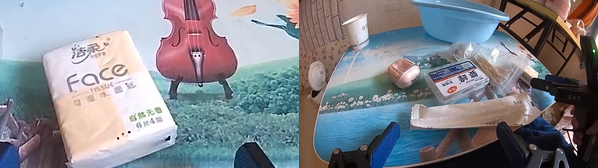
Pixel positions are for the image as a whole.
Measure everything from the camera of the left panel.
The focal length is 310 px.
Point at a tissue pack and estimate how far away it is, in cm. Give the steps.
Position in the image: (108, 99)
Edge pixels: (57, 118), (154, 83)
Apparent size = sqrt((154 - 57)**2 + (118 - 83)**2) = 103 px
Physical size ~ 4.6 cm
Distance from the camera = focal length * physical size / apparent size = 310 * 4.6 / 103 = 13.8 cm
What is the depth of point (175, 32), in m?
0.19
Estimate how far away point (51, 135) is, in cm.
14.8
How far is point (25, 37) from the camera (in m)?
0.20
